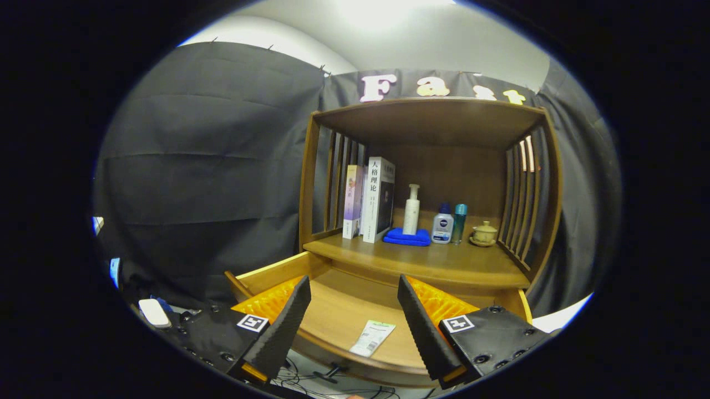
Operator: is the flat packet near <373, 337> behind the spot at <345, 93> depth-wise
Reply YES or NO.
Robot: NO
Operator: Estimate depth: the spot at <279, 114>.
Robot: 95.9 cm
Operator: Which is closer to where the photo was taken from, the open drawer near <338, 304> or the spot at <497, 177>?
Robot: the open drawer near <338, 304>
